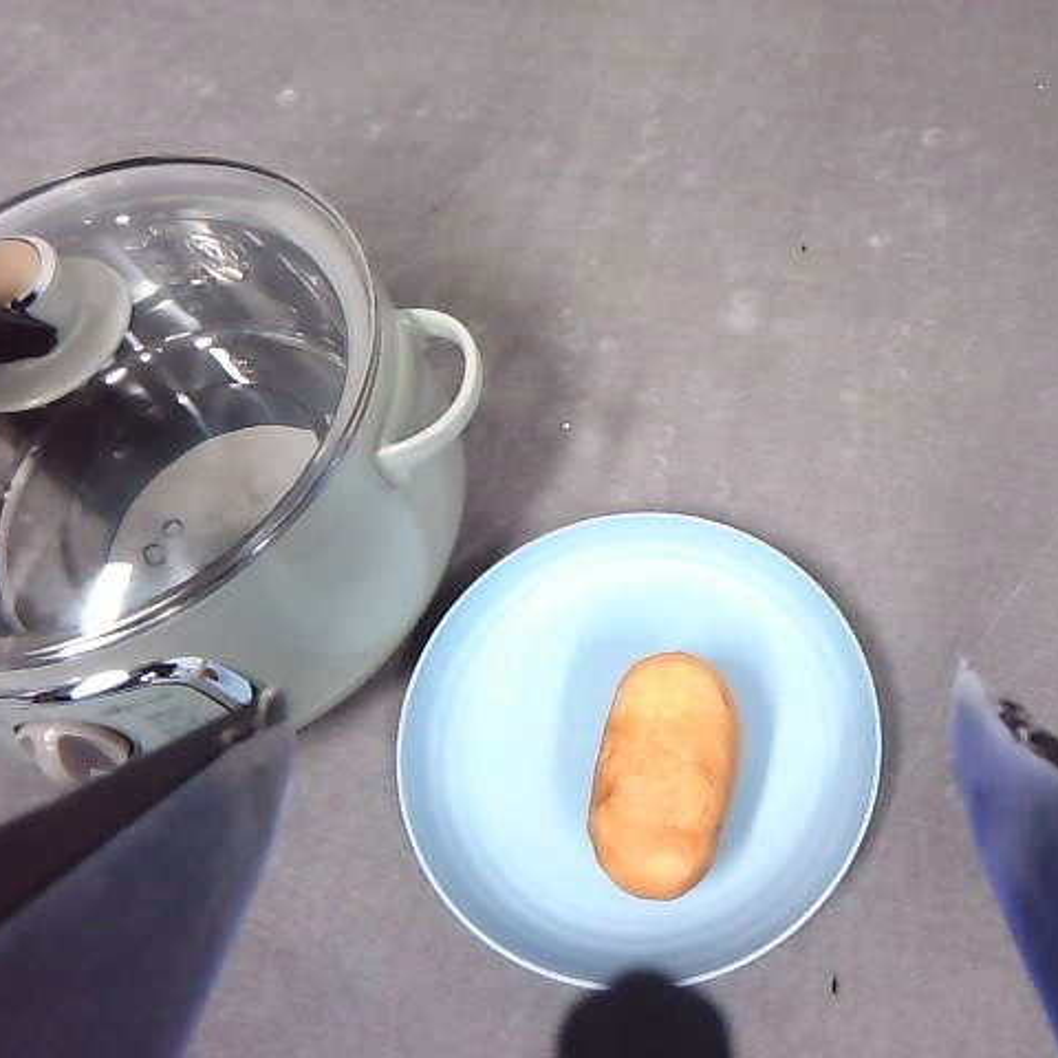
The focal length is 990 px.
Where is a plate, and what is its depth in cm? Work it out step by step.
Position in the image: (519, 671)
Edge pixels: (397, 760), (881, 738)
Size in the image = √((881 - 397)² + (760 - 738)²) = 484 px
Actual size ≈ 20.0 cm
Depth = focal length × actual size / size in the image = 990 × 20.0 / 484 = 40.9 cm
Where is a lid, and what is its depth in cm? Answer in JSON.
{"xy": [78, 516], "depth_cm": 48.9}
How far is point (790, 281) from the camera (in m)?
0.541
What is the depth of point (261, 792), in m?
0.117
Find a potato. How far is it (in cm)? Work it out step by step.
Position in the image: (666, 770)
Edge pixels: (639, 896), (690, 655)
Size in the image = √((690 - 639)² + (896 - 655)²) = 246 px
Actual size ≈ 9.1 cm
Depth = focal length × actual size / size in the image = 990 × 9.1 / 246 = 36.6 cm
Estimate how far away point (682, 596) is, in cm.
45.5
